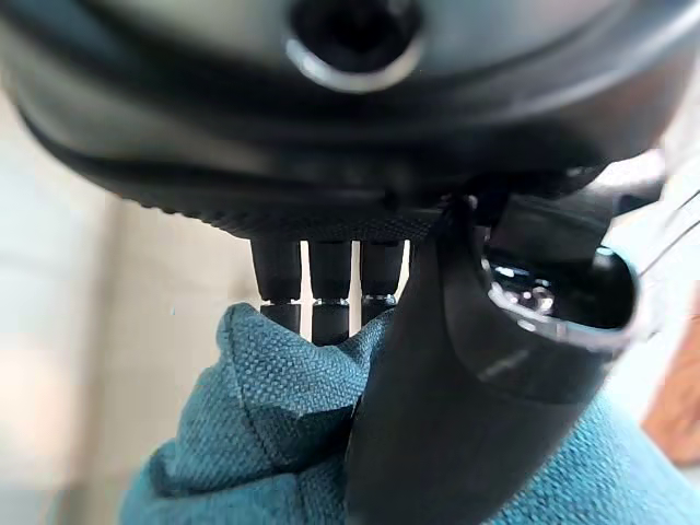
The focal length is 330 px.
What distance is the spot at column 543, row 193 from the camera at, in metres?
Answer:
0.062 m
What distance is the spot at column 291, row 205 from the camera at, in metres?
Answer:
0.068 m
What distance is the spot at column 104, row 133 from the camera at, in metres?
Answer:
0.056 m
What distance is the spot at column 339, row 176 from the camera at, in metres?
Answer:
0.060 m
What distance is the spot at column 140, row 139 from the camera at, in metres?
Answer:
0.056 m
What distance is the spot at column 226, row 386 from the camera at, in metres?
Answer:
0.084 m
